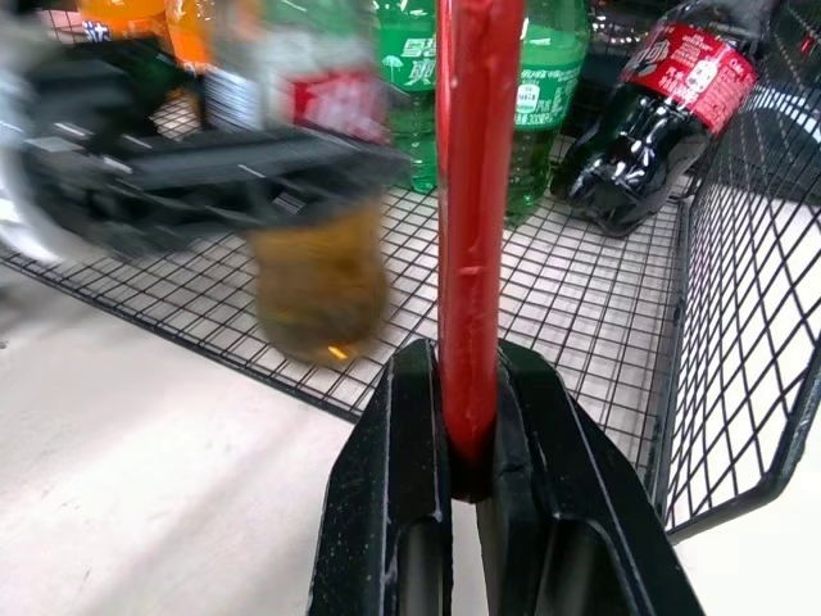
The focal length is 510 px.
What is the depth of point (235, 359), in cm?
21.1
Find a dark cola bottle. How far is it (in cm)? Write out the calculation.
Position in the image: (690, 73)
Opposite edges: (623, 69), (715, 134)
Apparent size = √((715 − 623)² + (134 − 69)²) = 113 px
True size ≈ 5.8 cm
Depth = focal length × true size ÷ apparent size = 510 × 5.8 ÷ 113 = 26.2 cm
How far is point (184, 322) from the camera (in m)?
0.225
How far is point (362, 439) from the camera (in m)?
0.069
